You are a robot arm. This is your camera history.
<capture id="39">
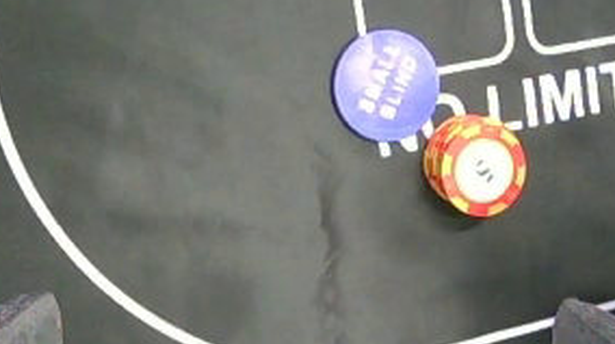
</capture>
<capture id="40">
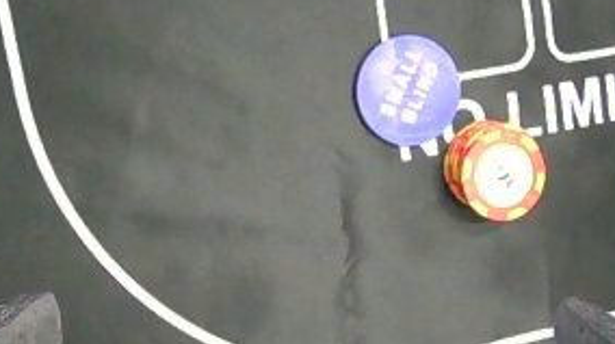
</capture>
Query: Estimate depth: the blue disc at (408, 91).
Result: ~0.369 m
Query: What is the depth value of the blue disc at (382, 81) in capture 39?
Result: ~0.365 m
